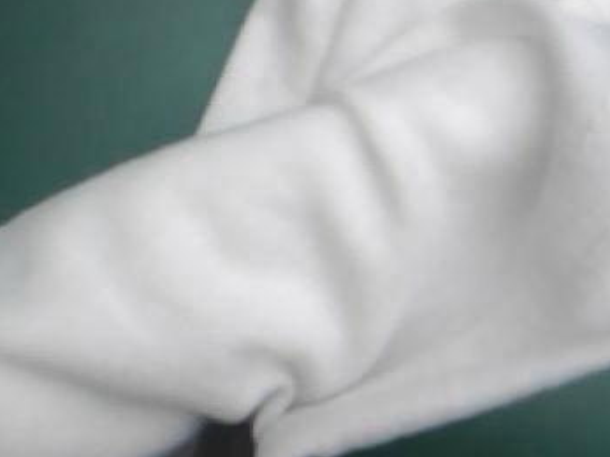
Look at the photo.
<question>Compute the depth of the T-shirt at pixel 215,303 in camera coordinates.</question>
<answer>approximately 4.5 in</answer>
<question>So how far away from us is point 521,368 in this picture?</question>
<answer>approximately 4.7 in</answer>
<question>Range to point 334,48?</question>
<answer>approximately 4.7 in</answer>
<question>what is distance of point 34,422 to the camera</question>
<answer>approximately 4.5 in</answer>
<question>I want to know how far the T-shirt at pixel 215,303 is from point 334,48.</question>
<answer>approximately 1.5 in</answer>
